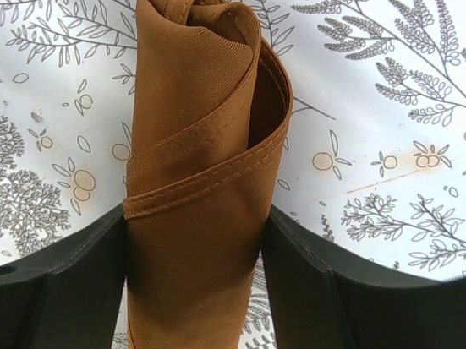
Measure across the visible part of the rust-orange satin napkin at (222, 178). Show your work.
Physical span: about 5.2 cm
Edges: (127, 173), (275, 182)
Span in the image = sqrt((275 - 127)^2 + (182 - 173)^2) = 148 px
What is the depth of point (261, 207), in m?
0.120
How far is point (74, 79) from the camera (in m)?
0.141
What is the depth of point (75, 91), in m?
0.143
